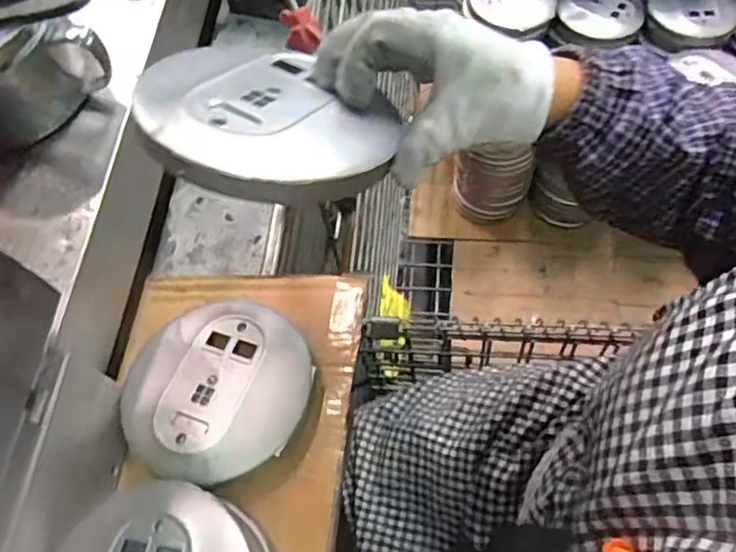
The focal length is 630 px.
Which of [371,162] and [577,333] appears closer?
[371,162]

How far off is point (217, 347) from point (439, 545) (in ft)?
1.051

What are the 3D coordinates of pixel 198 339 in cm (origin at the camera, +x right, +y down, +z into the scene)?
(-12.5, 4.7, 46.1)

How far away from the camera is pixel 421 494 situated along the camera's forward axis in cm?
63.6

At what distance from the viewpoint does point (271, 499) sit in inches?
16.33

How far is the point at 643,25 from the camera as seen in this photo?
959mm

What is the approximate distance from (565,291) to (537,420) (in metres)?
0.609

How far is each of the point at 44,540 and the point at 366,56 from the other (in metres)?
0.345

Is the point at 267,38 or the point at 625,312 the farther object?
the point at 625,312

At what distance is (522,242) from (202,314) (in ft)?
2.691

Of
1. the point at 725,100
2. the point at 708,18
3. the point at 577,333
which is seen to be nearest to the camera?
the point at 725,100

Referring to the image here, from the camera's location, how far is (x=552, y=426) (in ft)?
1.842

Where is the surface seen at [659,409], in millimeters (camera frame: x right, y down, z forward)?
(132, 60, 283)

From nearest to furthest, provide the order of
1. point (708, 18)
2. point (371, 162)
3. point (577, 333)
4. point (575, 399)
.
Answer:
point (371, 162)
point (575, 399)
point (577, 333)
point (708, 18)

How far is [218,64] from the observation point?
0.336m

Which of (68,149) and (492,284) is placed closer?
(68,149)

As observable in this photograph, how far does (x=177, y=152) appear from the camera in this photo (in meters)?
0.283

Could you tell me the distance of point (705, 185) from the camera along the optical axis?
14.89 inches

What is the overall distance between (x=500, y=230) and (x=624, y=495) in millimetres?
919

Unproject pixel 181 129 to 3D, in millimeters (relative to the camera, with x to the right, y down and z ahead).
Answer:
(-85, -67, 286)

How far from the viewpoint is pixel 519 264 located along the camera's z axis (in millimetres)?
1159

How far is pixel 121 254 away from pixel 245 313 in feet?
0.324

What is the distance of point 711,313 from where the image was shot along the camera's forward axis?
282mm
